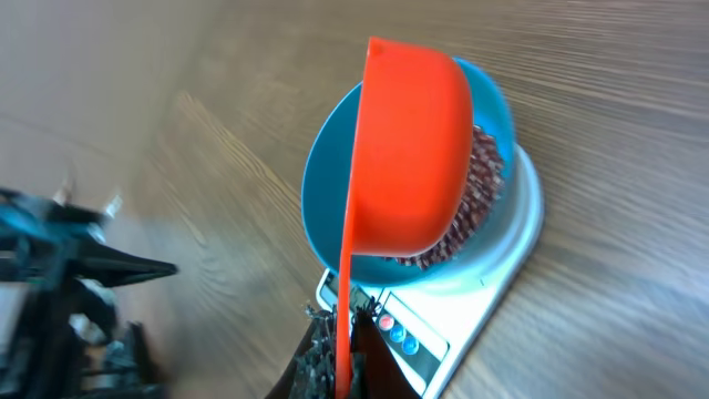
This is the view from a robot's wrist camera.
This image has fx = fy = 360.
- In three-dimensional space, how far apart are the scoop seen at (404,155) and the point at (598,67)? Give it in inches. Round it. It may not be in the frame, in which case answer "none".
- 11 in
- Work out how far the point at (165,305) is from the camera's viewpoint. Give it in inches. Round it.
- 23 in
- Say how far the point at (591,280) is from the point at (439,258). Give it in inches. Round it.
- 4 in
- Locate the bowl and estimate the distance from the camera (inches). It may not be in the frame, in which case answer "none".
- (321,190), 12 in
